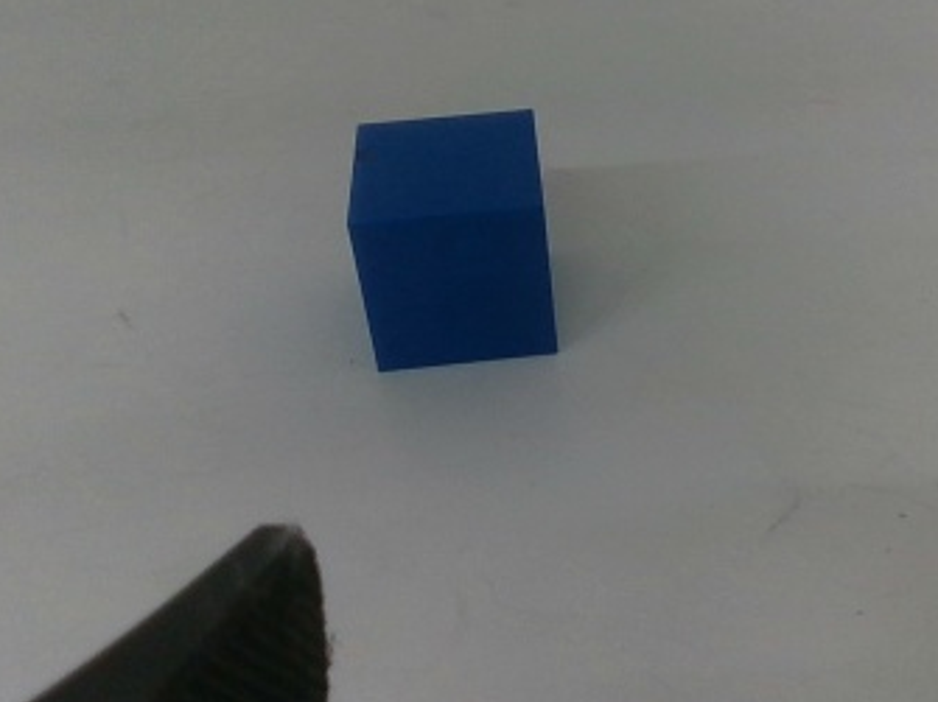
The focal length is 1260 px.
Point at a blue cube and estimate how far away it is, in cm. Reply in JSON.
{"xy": [449, 202], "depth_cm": 32.7}
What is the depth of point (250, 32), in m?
0.542
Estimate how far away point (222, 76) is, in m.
0.507
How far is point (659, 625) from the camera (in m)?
0.279
